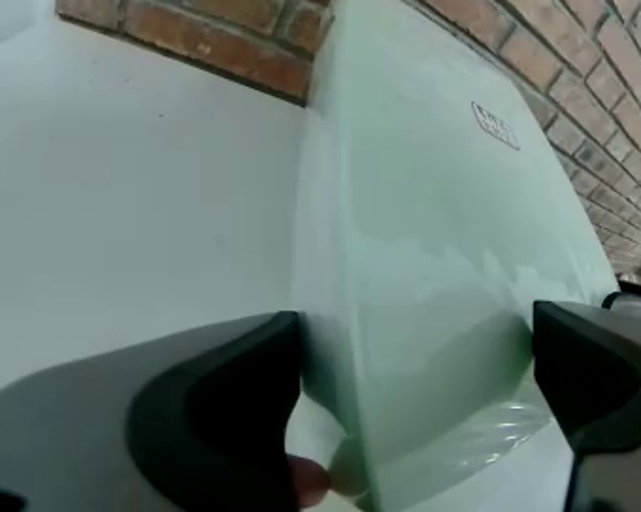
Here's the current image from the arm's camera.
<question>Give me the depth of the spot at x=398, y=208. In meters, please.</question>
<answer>~0.087 m</answer>
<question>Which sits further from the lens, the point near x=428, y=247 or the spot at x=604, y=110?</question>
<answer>the spot at x=604, y=110</answer>
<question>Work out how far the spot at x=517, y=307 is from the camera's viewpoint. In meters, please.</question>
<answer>~0.090 m</answer>
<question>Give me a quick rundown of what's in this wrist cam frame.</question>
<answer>Two dark gripper fingers sit on either side of a glossy pale green object, which has a small printed mark near its far end. A fingertip shows at the bottom next to the left gripper finger. Behind it all there's a plain white surface and reddish-brown brickwork.</answer>
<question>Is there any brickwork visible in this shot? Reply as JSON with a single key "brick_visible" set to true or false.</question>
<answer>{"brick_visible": true}</answer>
